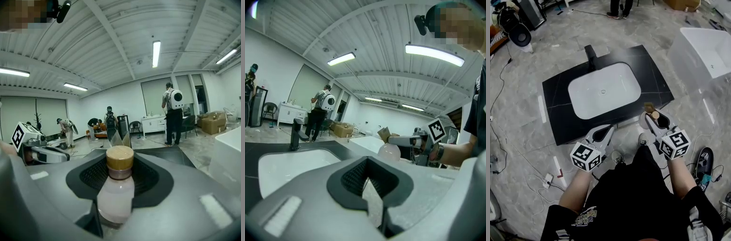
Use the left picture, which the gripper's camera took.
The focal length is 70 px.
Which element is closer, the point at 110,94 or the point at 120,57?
the point at 120,57

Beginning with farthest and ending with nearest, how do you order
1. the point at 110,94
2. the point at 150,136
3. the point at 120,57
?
the point at 110,94 → the point at 150,136 → the point at 120,57

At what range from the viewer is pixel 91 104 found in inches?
169.62

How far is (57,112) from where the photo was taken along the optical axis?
3270 millimetres

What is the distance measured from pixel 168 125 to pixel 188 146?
78.6 cm

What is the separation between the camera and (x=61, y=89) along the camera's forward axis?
301.8 cm

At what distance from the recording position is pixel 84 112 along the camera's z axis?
4.53 m

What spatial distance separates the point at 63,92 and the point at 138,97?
163.76 inches

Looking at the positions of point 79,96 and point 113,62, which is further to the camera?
point 79,96

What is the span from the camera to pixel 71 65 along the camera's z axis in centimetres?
170.6

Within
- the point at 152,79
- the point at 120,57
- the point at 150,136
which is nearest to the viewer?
the point at 120,57

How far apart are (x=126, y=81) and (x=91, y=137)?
3378 millimetres

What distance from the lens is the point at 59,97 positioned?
326.8 centimetres

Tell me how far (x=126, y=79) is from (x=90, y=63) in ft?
6.32

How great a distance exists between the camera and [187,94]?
265.0cm

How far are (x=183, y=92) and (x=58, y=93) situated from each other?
20.933ft

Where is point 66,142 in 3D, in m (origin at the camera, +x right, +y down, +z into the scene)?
(-2.567, 1.054, 3.012)

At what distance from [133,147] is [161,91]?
9.412ft

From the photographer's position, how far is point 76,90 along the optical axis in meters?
3.58

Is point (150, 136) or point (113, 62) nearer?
point (113, 62)

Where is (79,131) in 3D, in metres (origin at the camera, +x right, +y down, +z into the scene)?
(-2.578, 0.725, 4.377)

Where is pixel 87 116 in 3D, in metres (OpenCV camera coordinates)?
(-2.103, -0.270, 4.467)

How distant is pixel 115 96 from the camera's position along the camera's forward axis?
3786mm
